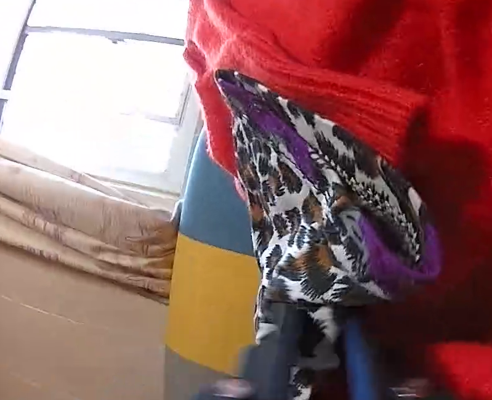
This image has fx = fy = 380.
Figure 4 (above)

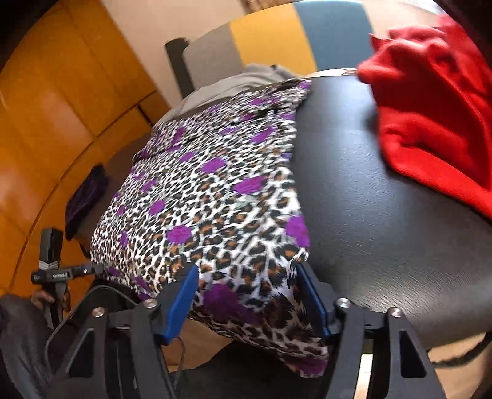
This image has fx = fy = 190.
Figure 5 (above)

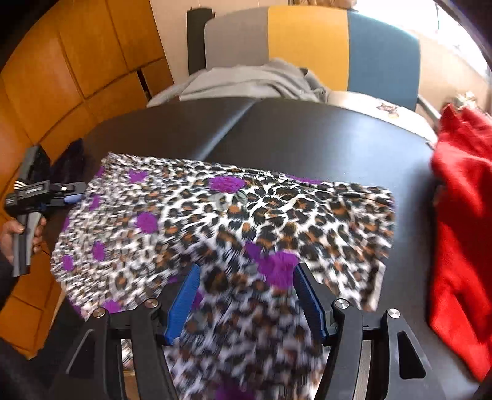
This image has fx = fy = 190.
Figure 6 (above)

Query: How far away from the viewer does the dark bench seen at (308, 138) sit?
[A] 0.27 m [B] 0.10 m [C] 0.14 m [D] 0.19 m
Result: A
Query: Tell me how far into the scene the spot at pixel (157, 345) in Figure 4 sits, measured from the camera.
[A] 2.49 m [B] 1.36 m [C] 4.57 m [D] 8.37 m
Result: B
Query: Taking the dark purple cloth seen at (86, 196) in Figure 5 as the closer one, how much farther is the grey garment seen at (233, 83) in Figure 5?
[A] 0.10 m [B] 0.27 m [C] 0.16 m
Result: B
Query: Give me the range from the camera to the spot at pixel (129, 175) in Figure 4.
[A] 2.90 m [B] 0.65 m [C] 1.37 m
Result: C
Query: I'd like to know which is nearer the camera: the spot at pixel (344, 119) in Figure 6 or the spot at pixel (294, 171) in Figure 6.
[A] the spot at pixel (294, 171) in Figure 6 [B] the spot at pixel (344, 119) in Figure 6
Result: A
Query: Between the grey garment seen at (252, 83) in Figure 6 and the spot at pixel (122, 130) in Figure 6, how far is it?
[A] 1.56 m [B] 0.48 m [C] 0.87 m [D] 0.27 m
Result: B
